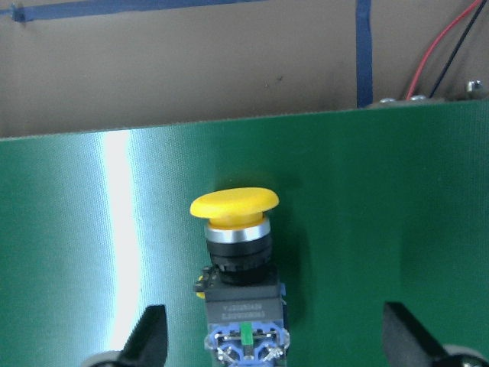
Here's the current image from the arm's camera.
To be in line with the yellow button, the fingertips should slide 0.7 in to the left.
From the look of it, the yellow button is 6.0 in from the camera.
